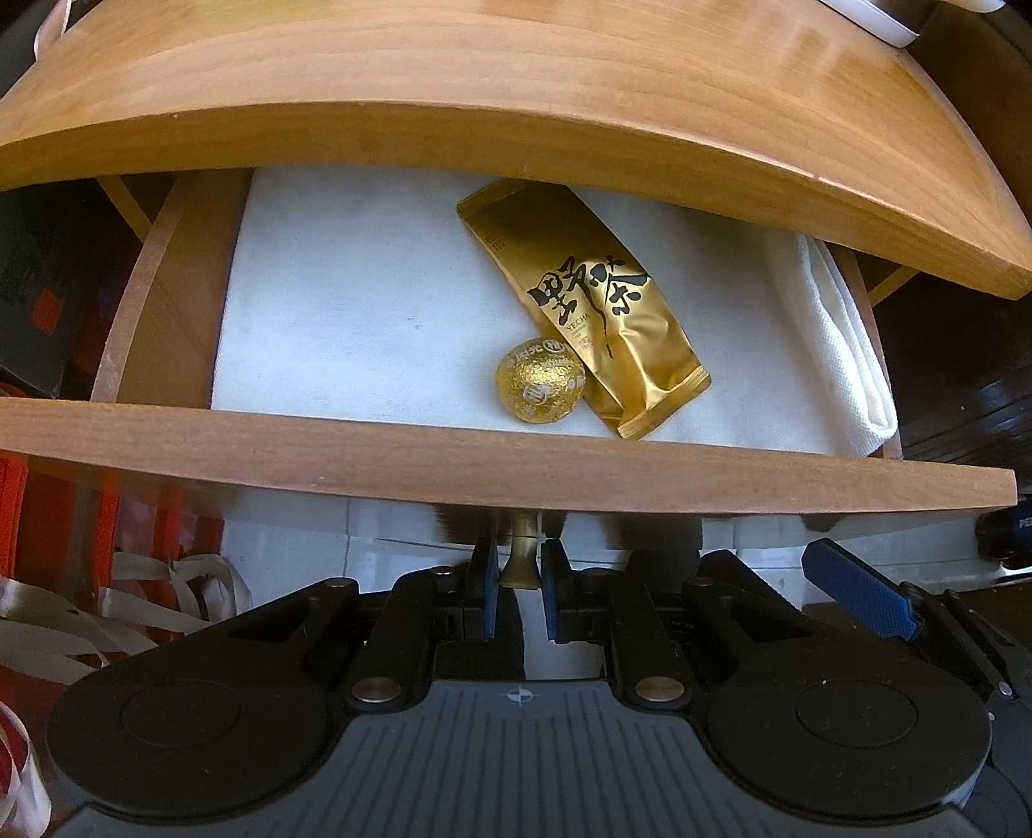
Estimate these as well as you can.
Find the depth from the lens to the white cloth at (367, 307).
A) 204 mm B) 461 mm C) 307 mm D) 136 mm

A

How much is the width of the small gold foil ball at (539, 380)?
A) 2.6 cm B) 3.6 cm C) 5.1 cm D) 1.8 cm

B

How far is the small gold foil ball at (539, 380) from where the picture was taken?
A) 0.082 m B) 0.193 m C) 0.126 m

B

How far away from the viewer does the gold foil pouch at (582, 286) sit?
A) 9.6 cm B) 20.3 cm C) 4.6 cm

B

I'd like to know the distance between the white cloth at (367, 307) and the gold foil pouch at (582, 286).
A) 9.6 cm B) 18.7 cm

A

